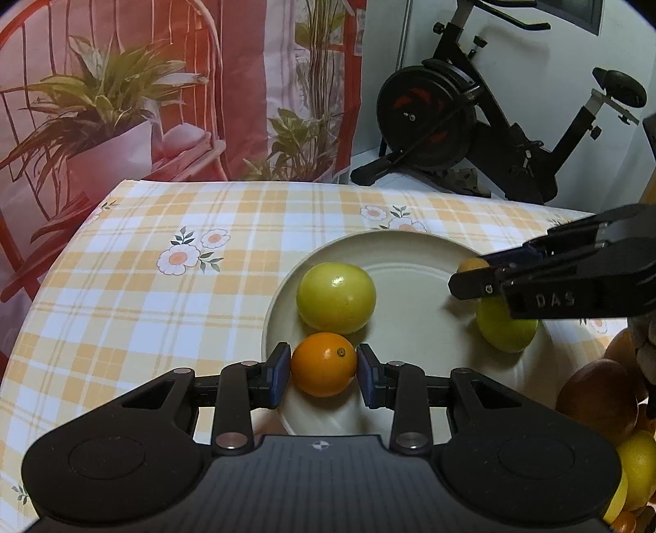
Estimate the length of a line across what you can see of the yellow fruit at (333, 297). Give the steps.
True span ≈ 4.8 cm
Endpoints: (297, 291), (375, 304)
Span in the image = √((375 − 297)² + (304 − 291)²) = 79 px
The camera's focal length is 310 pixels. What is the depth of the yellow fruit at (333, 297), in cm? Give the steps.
Depth = focal length × true span ÷ span in the image = 310 × 4.8 ÷ 79 = 18.8 cm
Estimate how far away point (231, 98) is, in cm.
47.2
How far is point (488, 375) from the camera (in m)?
0.178
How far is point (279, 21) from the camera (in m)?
0.438
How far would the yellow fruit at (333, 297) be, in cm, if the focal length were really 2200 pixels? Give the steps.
Depth = focal length × true span ÷ span in the image = 2200 × 4.8 ÷ 79 = 133.7 cm
